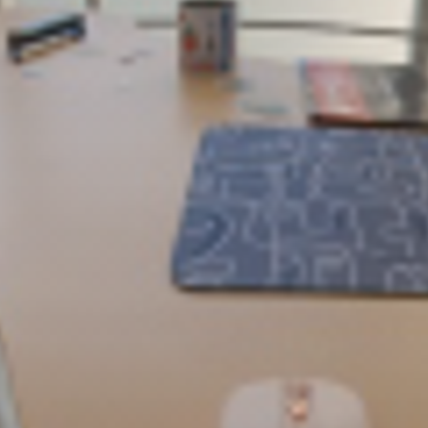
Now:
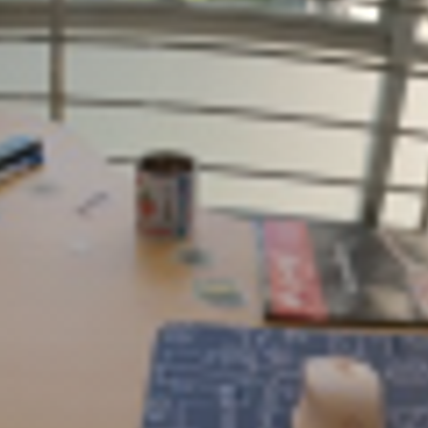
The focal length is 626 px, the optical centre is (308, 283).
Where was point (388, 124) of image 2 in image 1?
[426, 32]
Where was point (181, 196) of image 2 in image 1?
[224, 31]
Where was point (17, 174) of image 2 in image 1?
[59, 44]
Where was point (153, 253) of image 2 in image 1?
[196, 84]
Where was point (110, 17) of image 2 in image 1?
out of view
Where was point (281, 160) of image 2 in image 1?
hidden
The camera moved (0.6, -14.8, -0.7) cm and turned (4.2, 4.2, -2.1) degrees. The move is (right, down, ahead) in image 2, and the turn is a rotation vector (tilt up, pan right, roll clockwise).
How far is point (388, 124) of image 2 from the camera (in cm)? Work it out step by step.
In image 1: (426, 32)
Lens distortion: too large to triangulate
Estimated depth: about 202.7 cm
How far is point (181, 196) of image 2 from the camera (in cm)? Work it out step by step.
In image 1: (224, 31)
Lens distortion: too large to triangulate
Estimated depth: about 69.5 cm
